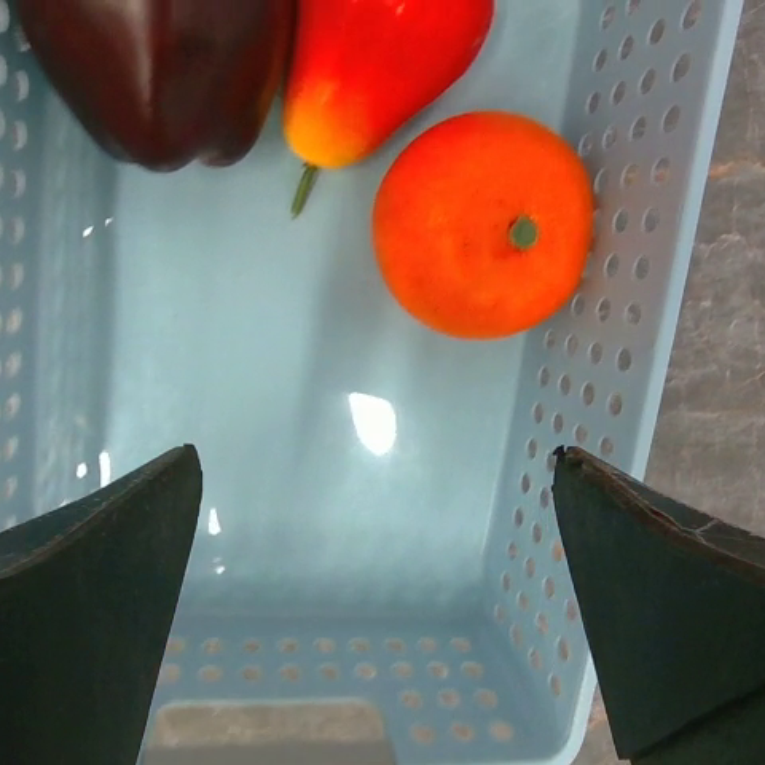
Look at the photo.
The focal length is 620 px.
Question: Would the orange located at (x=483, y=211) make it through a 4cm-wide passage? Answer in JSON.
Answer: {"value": false}

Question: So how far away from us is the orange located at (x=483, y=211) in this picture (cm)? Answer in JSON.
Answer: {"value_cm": 19.4}

